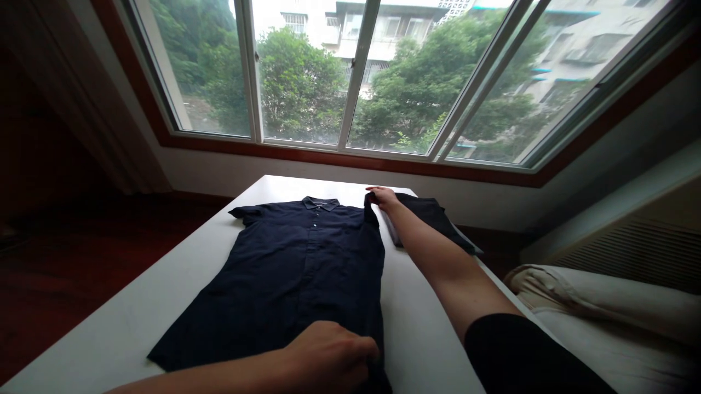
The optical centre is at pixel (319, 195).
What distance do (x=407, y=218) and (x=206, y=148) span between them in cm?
192.4

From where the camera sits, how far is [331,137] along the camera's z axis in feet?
24.943

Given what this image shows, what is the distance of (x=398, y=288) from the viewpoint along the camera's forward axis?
0.423m

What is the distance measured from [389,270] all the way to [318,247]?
0.214m

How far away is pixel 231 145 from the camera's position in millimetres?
1512

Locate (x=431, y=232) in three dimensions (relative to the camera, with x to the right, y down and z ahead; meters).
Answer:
(0.226, 0.098, 0.345)

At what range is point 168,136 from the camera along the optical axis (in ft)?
4.941

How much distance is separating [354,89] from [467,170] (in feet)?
4.117

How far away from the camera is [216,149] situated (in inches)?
63.54

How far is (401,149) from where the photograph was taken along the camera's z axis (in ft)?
22.355

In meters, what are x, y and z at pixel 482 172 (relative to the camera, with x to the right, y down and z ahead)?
(1.359, -0.257, 1.423)

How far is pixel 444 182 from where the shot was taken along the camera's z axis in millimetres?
1579

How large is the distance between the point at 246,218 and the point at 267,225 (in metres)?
0.086

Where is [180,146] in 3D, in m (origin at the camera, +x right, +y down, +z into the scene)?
(-1.334, -0.621, 1.625)

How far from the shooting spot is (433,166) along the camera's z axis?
1459 millimetres

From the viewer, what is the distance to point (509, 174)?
1397 millimetres
